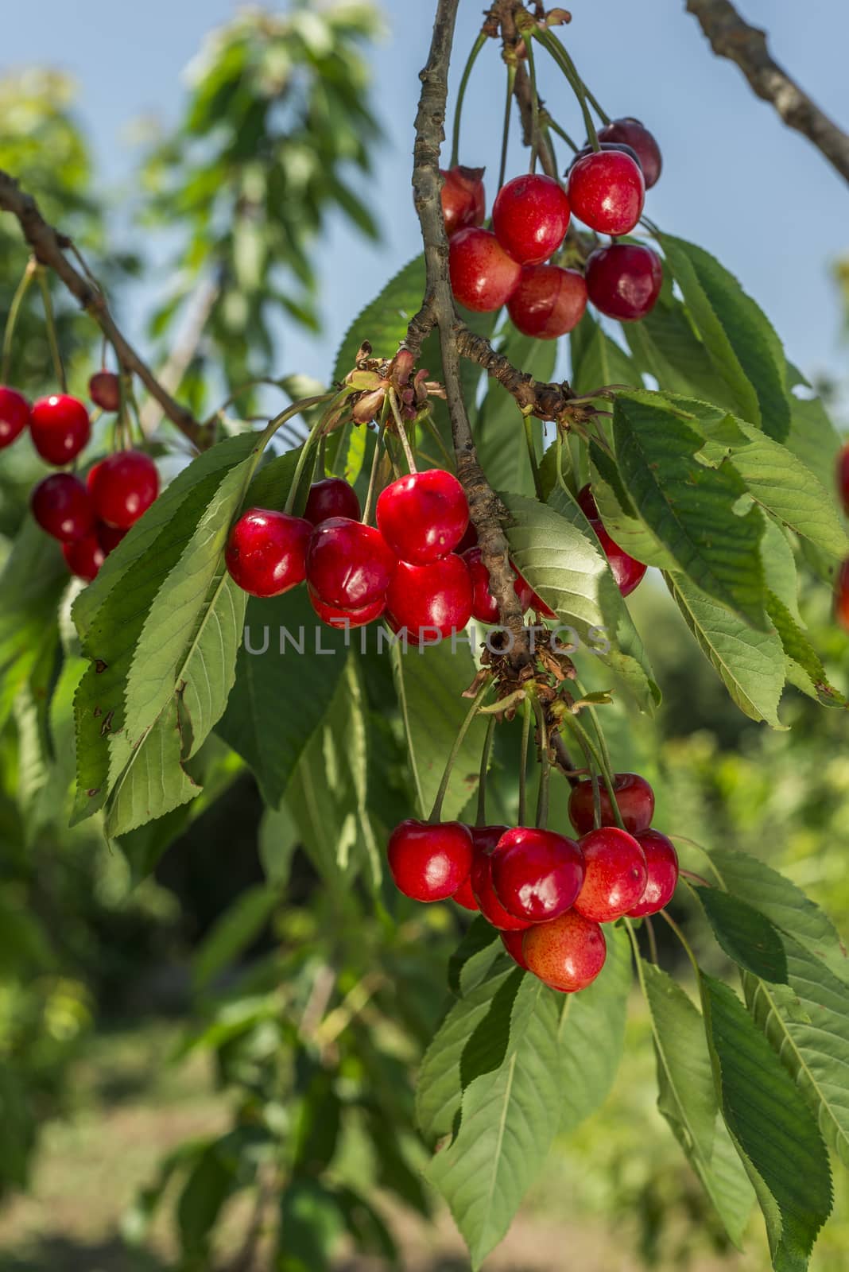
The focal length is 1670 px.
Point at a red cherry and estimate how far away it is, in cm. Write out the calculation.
Pixel: (484, 879)
Edges: (478, 826), (502, 932)
Apparent span = sqrt((502 - 478)**2 + (932 - 826)**2) = 109 px
Actual span ~ 2.7 cm
Depth = focal length * actual span / apparent span = 1670 * 2.7 / 109 = 41.4 cm
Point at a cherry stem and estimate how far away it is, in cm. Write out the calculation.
Pixel: (456, 750)
Edges: (430, 820), (490, 676)
Apparent span = sqrt((490 - 430)**2 + (820 - 676)**2) = 156 px
Actual span ~ 3.8 cm
Depth = focal length * actual span / apparent span = 1670 * 3.8 / 156 = 40.7 cm
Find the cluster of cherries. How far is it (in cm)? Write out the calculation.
Pixel: (547, 878)
Edges: (394, 878), (676, 875)
Apparent span = sqrt((676 - 394)**2 + (878 - 875)**2) = 282 px
Actual span ~ 6.7 cm
Depth = focal length * actual span / apparent span = 1670 * 6.7 / 282 = 39.7 cm
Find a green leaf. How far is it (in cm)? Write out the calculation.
Pixel: (693, 1099)
Edges: (652, 964), (738, 1244)
Apparent span = sqrt((738 - 652)**2 + (1244 - 964)**2) = 293 px
Actual span ~ 7.7 cm
Depth = focal length * actual span / apparent span = 1670 * 7.7 / 293 = 43.9 cm
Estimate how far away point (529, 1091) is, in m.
0.43
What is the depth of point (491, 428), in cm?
54.4
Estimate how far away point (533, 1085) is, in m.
0.43
